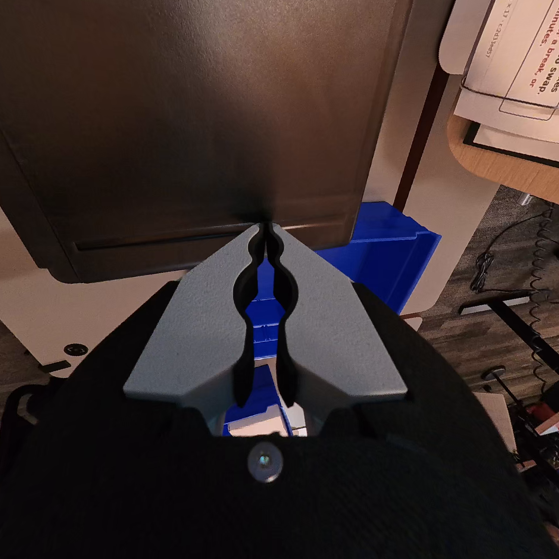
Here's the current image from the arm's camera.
Along the viewing direction, how far away is the surface at (323,520), in millimetres? Answer: 47 millimeters.
Which lies at the greater depth: the surface at (127,153) or the surface at (315,371)? Answer: The surface at (127,153).
What distance is the surface at (287,490) from the camera at, in millimetres? Answer: 50 millimeters.
Please tell me the depth of the surface at (75,282) as seen from the camera. Answer in millimetres. Answer: 146 millimeters.
Give me the range from the camera to the surface at (101,175). Answer in millimetres. Answer: 113 millimeters.
Estimate how far from the lens the surface at (70,471) is. Answer in millimetres. Answer: 53 millimeters.
